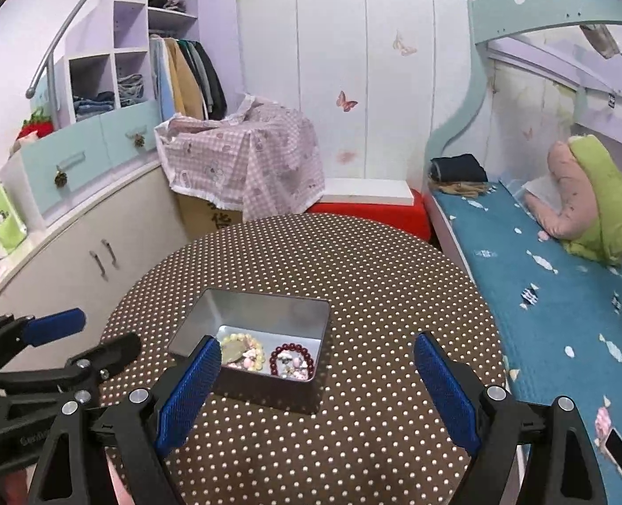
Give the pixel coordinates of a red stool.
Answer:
(372, 215)

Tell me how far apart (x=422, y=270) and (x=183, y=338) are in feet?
1.13

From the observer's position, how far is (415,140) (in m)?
1.52

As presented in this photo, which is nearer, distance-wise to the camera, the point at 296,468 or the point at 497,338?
the point at 296,468

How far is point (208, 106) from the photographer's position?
132.9 cm

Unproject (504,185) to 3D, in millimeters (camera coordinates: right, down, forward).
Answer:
(1286, -470, 1463)

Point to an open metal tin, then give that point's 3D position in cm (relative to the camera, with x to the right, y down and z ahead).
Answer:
[187,328], at (-12.9, 7.7, 25.6)

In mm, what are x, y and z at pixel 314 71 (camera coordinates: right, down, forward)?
(20, -1084, 1380)

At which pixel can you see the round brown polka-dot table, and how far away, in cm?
(386, 284), 38.1 cm

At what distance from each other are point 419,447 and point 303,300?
188 mm

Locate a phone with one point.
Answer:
(619, 452)

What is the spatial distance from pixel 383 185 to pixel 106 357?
5.421 feet

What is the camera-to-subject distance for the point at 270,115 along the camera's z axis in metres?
1.33

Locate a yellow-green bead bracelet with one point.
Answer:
[242,350]

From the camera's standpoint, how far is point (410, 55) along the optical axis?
121.3 cm

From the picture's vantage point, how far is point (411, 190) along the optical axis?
165.6cm

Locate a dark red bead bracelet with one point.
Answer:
(293, 361)

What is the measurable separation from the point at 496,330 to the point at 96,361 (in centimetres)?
39.6

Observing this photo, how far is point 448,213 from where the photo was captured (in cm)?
119.9

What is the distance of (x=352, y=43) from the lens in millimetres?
1238

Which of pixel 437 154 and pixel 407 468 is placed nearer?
pixel 407 468

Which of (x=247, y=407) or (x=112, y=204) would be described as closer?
(x=247, y=407)

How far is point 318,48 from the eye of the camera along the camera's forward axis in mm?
1286
